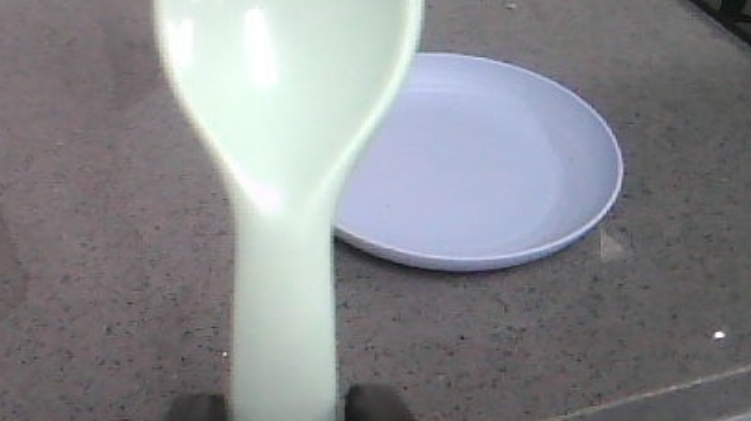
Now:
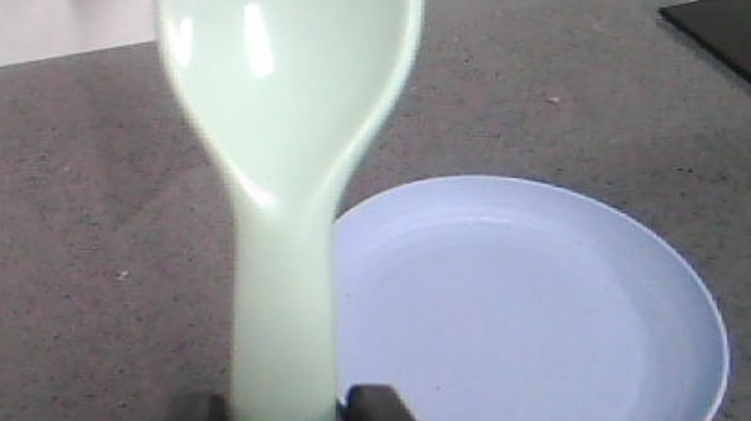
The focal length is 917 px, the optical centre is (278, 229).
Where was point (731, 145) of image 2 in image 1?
[659, 42]
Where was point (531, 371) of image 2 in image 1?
[464, 196]
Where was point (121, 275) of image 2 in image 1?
[131, 128]
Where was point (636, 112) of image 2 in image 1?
[581, 16]
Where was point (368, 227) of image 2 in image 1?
hidden
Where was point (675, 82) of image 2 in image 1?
out of view
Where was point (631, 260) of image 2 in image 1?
[556, 117]
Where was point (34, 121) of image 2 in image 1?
[60, 17]
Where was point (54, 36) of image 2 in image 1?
out of view
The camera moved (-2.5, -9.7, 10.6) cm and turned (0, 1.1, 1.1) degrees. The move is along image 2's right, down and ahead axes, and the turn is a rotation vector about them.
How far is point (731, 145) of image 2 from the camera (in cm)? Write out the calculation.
In image 1: (659, 42)
Lens distortion: small
With the camera's turn undone = (659, 42) rotated by (0, -1.1, -1.1) degrees = (635, 36)
Shift in y = 36 - 145 = -109 px
Pixels from centre = 36 - 229 = -193 px
Depth = (focal length * move down - pixels from centre * move ahead) / shift = (917 * (-9.7) - (-193) * 10.6) / (-109) = (-8894.9 - (-2045.8)) / (-109) = -6849.1 / (-109) = 62.8 cm
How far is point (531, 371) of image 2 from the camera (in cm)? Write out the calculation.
In image 1: (464, 196)
Lens distortion: small
With the camera's turn undone = (464, 196) rotated by (0, -1.1, -1.1) degrees = (445, 193)
Shift in y = 193 - 371 = -178 px
Pixels from centre = 193 - 229 = -36 px
Depth = (focal length * move down - pixels from centre * move ahead) / shift = (917 * (-9.7) - (-36) * 10.6) / (-178) = (-8894.9 - (-381.6)) / (-178) = -8513.3 / (-178) = 47.8 cm
